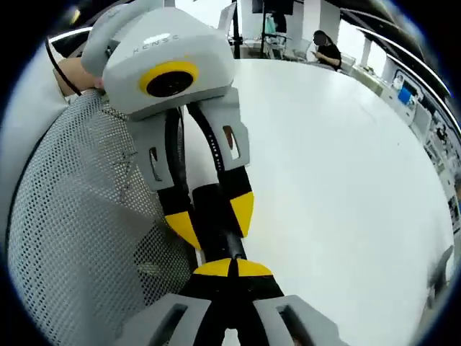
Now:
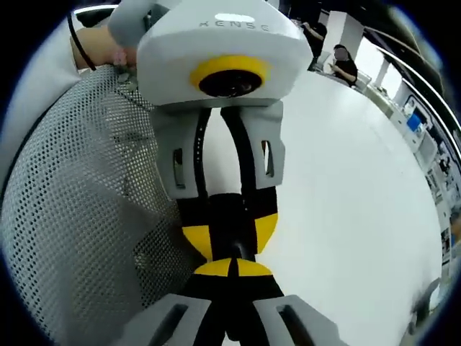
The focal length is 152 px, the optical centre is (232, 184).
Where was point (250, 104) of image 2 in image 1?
[207, 97]
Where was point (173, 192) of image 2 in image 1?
[154, 185]
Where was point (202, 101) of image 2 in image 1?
[162, 103]
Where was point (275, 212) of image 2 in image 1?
[249, 190]
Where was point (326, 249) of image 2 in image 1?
[321, 227]
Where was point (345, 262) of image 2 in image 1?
[344, 240]
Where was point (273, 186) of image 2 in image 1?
[241, 166]
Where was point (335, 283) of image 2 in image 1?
[336, 263]
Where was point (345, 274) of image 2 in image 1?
[346, 253]
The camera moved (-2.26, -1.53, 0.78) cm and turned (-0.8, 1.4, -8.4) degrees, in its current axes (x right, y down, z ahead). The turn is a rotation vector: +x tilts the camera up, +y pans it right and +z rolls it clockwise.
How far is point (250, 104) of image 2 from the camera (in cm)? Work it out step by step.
In image 1: (207, 97)
Lens distortion: too large to triangulate
Estimated depth ≈ 8.1 cm
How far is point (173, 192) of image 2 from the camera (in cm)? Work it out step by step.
In image 1: (154, 185)
Lens distortion: too large to triangulate
Estimated depth ≈ 9.6 cm
